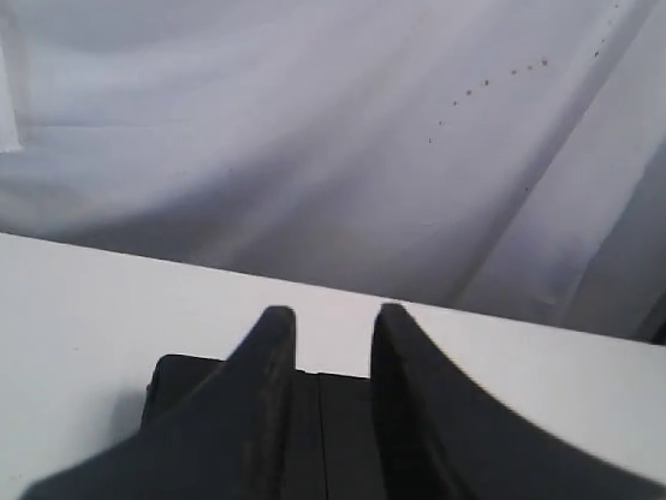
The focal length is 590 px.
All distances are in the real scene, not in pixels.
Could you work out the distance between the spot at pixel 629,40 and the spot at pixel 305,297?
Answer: 55.7 cm
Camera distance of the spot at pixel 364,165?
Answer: 89.9 cm
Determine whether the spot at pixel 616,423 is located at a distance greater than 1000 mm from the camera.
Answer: no
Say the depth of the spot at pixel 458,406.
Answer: 7.9 cm
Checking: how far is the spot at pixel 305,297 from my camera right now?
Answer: 74.7 cm
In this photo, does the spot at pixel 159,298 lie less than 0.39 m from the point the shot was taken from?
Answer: no
